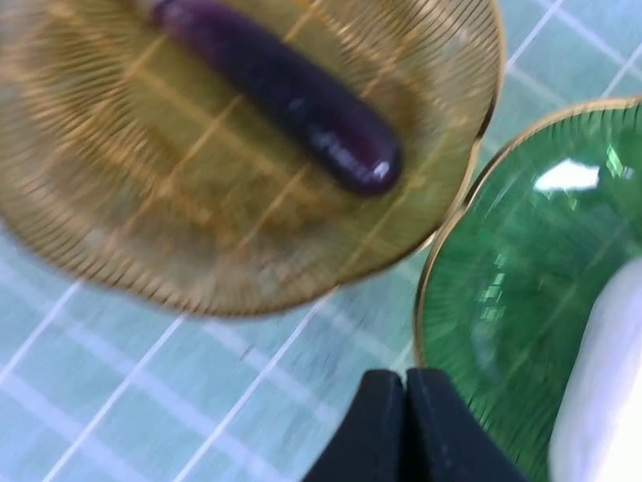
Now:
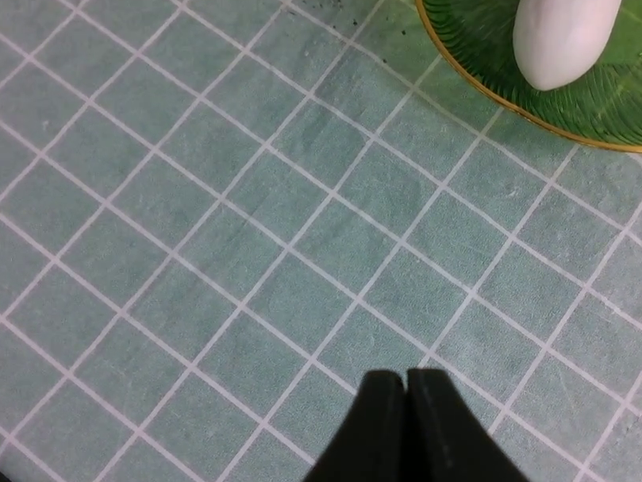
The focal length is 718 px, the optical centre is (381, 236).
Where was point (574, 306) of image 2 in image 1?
out of view
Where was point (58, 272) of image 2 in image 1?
out of view
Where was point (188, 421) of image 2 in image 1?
out of view
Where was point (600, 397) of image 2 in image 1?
out of view
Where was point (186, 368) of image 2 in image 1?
out of view
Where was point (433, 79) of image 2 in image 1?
out of view
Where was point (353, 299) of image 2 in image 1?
out of view
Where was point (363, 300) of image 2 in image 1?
out of view
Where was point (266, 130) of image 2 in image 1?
out of view
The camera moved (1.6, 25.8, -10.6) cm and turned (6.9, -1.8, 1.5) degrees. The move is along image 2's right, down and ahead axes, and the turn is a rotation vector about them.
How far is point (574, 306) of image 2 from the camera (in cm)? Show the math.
In image 1: out of view, so can't triangulate
Depth by eye ≈ 40.2 cm
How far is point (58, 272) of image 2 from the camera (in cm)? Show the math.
In image 1: out of view, so can't triangulate
Depth by eye ≈ 40.5 cm
